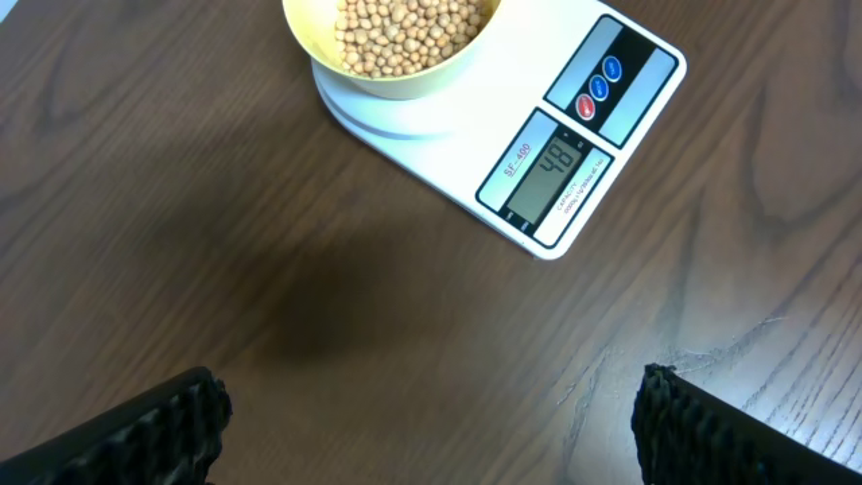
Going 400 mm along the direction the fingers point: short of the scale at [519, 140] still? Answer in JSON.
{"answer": false}

